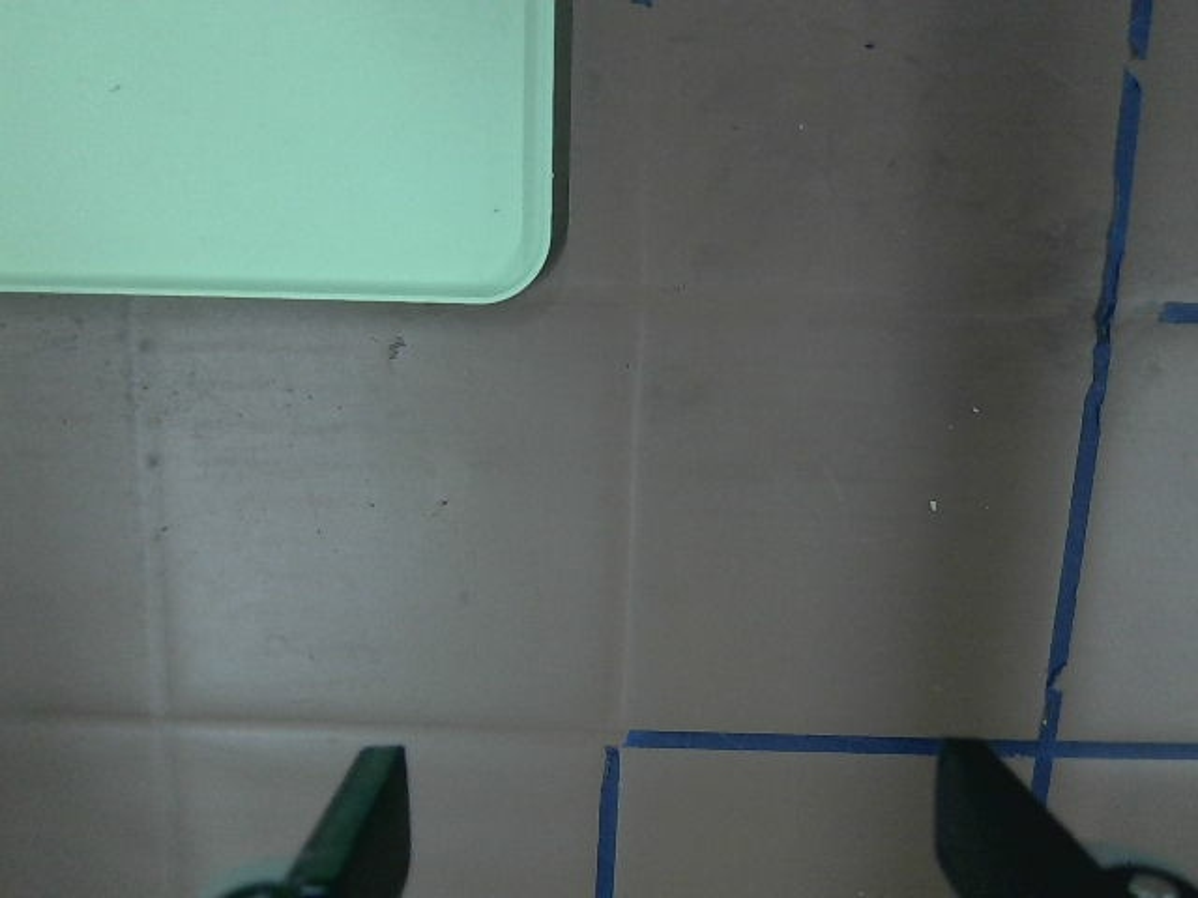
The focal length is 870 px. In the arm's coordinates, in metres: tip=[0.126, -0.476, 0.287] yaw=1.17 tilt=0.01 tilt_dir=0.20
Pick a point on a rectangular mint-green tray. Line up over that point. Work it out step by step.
Rectangular mint-green tray: pixel (201, 148)
Spot straight below the gripper: (626, 500)
Offset right in the image ≈ -0.198 m
Offset up in the image ≈ 0.176 m
Image right, in the arm's axes = (cos(yaw), sin(yaw)) = (cos(1.17), sin(1.17)) = (0.390, 0.921)
Image up, in the arm's axes = (-sin(yaw), cos(yaw)) = (-0.921, 0.390)
Move = offset right * image right + offset up * image up = -0.198 * (0.390, 0.921) + 0.176 * (-0.921, 0.390) = (-0.239, -0.114) m
Goal = tip + move = (0.126, -0.476) + (-0.239, -0.114) = (-0.113, -0.590) m
Distance to move = sqrt((-0.239)^2 + (-0.114)^2) = 0.265 m
Lined up to begin with (within 0.02 m)? 0.265 >= 0.02, so no
